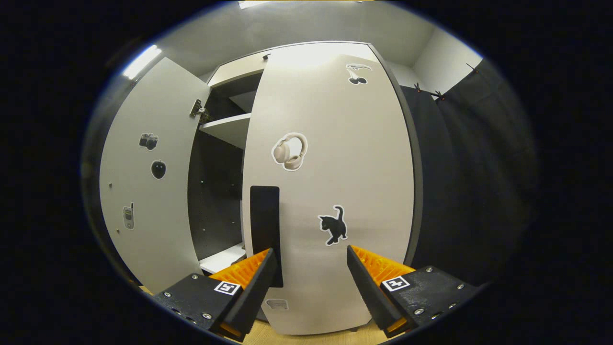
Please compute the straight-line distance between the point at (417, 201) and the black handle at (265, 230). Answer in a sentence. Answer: I get 0.225 m.
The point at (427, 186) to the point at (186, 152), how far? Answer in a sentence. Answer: It comes to 0.949 m.
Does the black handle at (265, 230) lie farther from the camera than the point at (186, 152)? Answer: no
